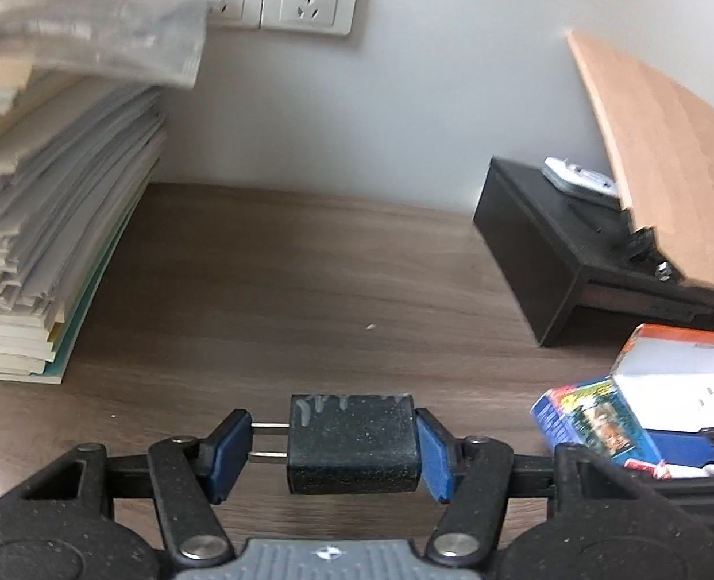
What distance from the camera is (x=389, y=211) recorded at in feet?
1.422

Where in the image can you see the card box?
(595, 424)

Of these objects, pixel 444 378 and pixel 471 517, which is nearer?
pixel 471 517

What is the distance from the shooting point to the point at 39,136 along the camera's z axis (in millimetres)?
144

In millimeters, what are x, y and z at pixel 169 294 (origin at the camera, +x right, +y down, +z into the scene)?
(-130, 2, 277)

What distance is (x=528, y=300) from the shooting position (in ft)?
1.062

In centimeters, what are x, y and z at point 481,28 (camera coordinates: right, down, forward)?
(12.5, -25.9, 35.4)

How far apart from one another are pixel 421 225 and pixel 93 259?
0.299 metres

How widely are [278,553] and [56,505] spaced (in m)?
0.043

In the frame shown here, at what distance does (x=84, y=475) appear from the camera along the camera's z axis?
7.1cm

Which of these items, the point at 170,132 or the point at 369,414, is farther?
the point at 170,132

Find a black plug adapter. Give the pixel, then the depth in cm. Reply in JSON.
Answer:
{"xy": [352, 445], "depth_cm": 12.8}

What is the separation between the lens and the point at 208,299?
0.281m

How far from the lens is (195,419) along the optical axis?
204 mm

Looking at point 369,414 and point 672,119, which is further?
point 672,119

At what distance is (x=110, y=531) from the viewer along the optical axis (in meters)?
0.053

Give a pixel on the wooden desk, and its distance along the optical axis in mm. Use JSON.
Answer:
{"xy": [311, 286], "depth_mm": 310}

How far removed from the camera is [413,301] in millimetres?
317

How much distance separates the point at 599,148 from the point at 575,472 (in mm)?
468

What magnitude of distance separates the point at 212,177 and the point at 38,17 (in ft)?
1.139
